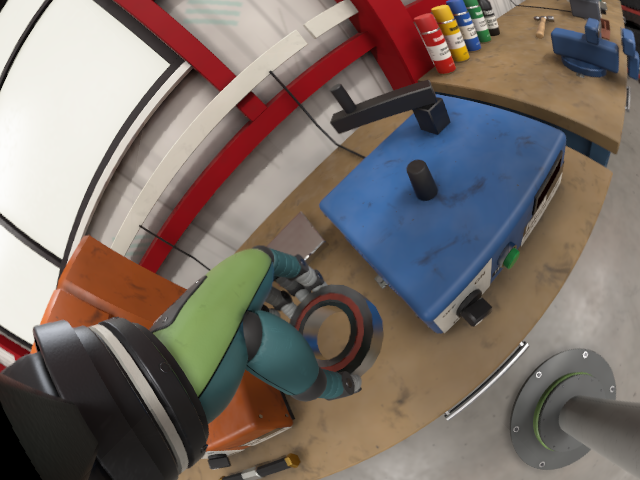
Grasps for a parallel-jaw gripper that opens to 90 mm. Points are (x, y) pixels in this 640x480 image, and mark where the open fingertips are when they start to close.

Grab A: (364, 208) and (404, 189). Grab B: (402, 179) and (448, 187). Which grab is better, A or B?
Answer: B

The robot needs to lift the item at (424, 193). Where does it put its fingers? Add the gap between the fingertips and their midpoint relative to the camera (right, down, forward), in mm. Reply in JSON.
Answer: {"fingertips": [[416, 207], [429, 163]], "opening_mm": 72, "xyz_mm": [129, -70, 277]}

